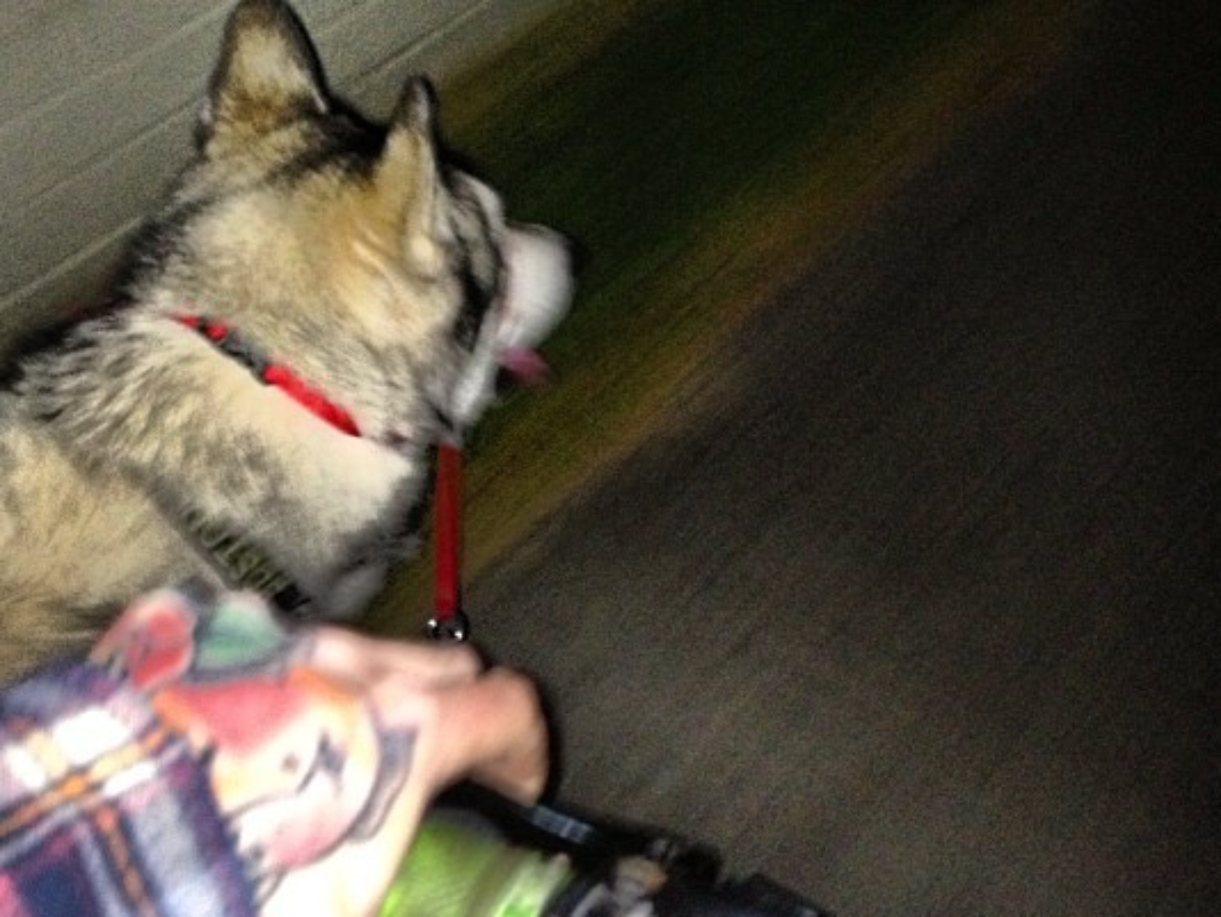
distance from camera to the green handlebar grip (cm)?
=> About 39.4 centimeters
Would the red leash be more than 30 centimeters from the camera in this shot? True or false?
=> True
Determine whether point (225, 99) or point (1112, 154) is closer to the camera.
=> Point (225, 99)
